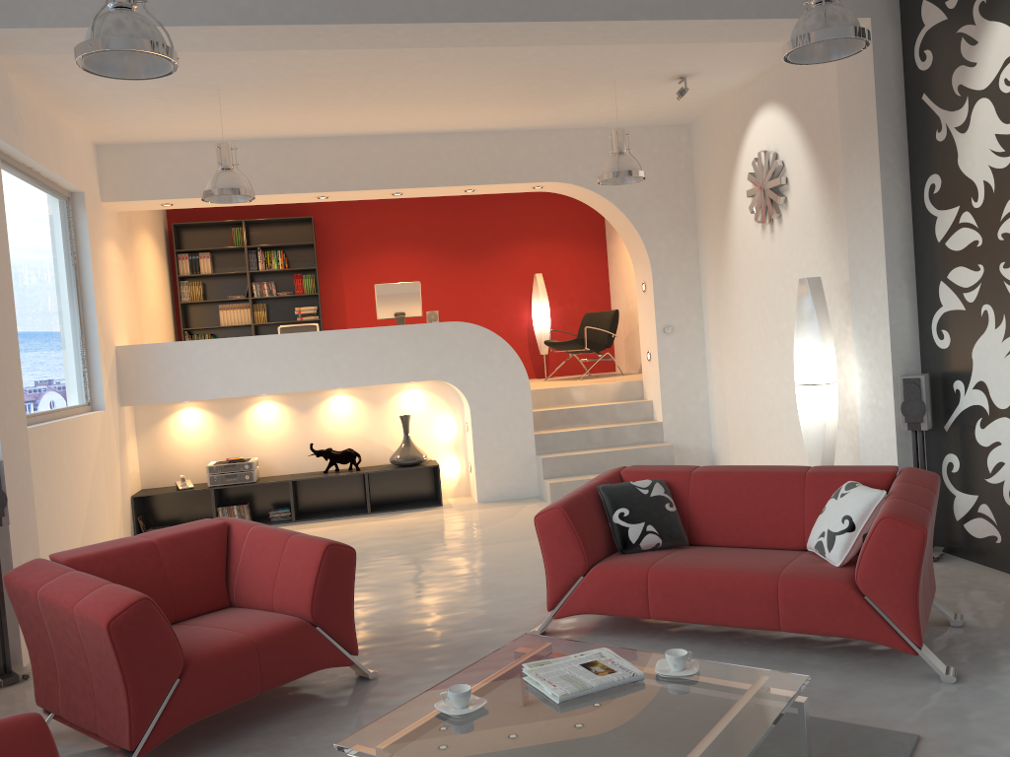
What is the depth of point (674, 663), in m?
3.051
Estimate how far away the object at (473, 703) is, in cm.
291.4
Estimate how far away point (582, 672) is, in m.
3.078
